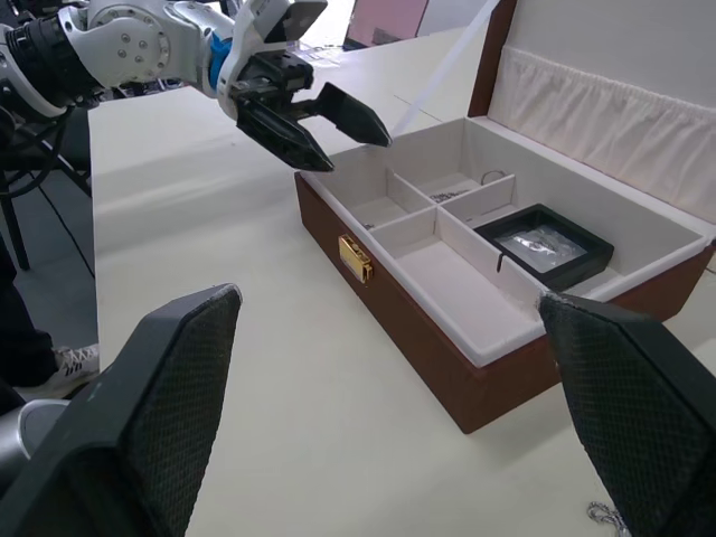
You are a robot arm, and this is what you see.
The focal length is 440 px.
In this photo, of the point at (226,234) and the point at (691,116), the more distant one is the point at (226,234).
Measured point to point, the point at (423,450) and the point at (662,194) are 227 millimetres apart.
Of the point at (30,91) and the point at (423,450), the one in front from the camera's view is the point at (423,450).
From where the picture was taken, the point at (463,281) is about 299 millimetres away.
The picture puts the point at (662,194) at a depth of 281 millimetres.
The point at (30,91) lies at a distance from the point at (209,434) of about 360 millimetres.
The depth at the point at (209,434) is 83 millimetres.
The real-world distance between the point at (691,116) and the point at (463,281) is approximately 170 millimetres.
